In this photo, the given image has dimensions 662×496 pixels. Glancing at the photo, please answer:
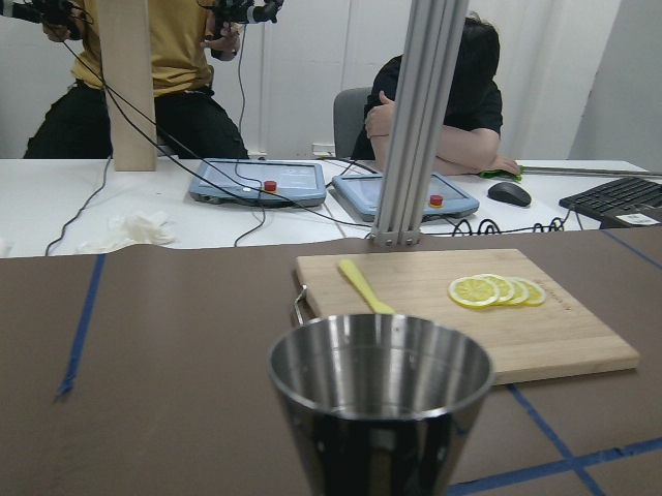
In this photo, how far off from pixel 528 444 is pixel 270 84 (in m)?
2.29

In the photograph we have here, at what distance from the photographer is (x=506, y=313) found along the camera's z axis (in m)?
0.55

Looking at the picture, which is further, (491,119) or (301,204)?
(491,119)

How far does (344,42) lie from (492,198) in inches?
61.44

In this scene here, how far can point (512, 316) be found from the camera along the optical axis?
1.787 ft

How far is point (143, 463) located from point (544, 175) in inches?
54.46

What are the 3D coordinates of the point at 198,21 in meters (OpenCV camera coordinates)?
(-0.410, -0.706, 1.474)

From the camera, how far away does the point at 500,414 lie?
0.43 m

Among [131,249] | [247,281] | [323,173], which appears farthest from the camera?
[323,173]

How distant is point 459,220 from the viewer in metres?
1.07

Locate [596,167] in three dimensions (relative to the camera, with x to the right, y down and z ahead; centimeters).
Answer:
(85.6, -26.8, 155.3)

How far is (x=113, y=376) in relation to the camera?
0.43m

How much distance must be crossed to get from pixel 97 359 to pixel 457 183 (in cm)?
105.5

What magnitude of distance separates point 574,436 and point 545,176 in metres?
1.16

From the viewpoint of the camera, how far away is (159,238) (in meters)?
0.86

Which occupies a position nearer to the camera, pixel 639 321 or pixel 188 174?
pixel 639 321

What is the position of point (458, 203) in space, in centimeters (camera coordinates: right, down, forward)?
(28.9, -10.8, 109.3)

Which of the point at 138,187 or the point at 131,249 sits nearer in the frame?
the point at 131,249

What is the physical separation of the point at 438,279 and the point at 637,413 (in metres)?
0.25

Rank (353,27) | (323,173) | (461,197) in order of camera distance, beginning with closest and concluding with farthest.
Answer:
(461,197) < (323,173) < (353,27)

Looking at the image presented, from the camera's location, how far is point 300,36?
7.727ft

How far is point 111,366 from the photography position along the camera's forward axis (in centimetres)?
44.1

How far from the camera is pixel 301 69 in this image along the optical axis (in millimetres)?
2430
